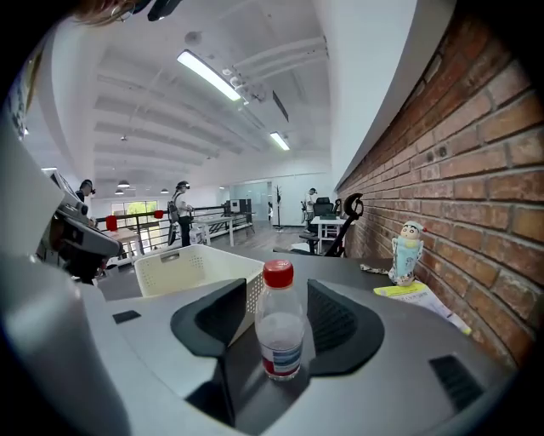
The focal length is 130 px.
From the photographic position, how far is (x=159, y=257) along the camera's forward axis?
1.135 feet

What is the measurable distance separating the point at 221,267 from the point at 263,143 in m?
5.514

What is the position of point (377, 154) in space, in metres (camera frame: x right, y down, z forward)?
(0.734, -0.443, 0.715)

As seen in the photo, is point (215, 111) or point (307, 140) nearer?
point (215, 111)

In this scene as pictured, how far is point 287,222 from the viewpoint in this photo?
5.284m

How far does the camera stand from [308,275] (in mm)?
481

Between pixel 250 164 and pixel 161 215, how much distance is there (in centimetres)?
421.1

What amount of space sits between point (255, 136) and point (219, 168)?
265.3 cm

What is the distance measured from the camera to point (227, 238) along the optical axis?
159.37 inches

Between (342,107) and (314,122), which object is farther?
(314,122)

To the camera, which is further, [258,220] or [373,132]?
[258,220]

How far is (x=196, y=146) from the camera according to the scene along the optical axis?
4469 mm

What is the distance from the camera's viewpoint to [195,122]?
302.8cm

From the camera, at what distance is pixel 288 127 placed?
325.3cm

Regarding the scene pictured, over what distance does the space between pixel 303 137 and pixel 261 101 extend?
2.508m

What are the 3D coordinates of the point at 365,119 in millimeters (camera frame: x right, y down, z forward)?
(510, -547, 530)

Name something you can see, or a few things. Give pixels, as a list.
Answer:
- small figurine (407, 249)
- bottle (280, 336)

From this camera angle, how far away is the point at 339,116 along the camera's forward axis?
1.291 meters
